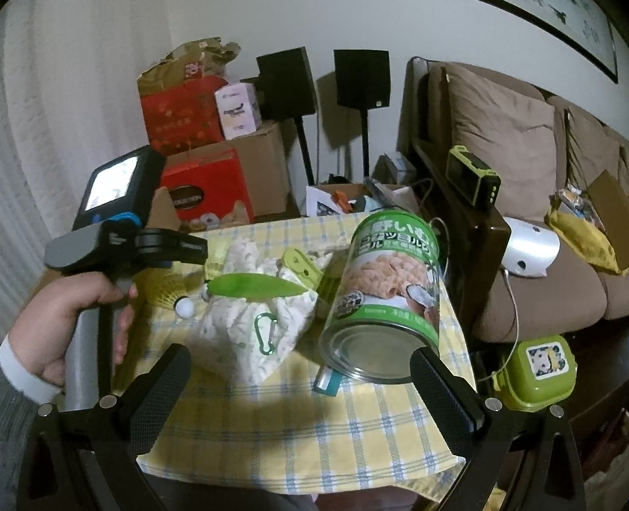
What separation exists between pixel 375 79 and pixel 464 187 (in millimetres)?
520

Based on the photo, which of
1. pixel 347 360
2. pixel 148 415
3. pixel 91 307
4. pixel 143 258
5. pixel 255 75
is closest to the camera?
pixel 148 415

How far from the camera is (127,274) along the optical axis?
0.17 m

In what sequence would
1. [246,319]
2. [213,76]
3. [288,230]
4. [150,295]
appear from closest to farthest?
[246,319]
[150,295]
[288,230]
[213,76]

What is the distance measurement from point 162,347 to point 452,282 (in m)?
0.58

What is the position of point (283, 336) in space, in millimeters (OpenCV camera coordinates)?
(-30, 79, 248)

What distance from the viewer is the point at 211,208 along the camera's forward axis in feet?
2.28

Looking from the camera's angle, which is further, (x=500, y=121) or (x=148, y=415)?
(x=500, y=121)

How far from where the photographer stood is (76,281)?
0.380 ft

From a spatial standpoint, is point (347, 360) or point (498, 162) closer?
point (347, 360)

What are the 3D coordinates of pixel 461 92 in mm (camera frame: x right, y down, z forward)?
(500, -552, 661)

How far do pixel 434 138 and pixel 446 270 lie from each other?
580 millimetres

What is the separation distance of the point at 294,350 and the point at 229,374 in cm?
7.2

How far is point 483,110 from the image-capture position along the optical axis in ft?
2.13

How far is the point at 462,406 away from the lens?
0.06m

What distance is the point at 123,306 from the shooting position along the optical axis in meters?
0.16

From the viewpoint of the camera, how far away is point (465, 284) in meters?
0.50

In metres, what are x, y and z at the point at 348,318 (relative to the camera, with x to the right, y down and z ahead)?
(0.024, 0.044, 0.180)

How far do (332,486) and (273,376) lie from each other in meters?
0.12

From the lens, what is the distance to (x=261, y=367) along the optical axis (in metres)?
0.23

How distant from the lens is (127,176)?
166mm

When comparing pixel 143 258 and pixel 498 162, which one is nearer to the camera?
pixel 143 258

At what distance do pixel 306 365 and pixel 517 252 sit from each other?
0.58 metres
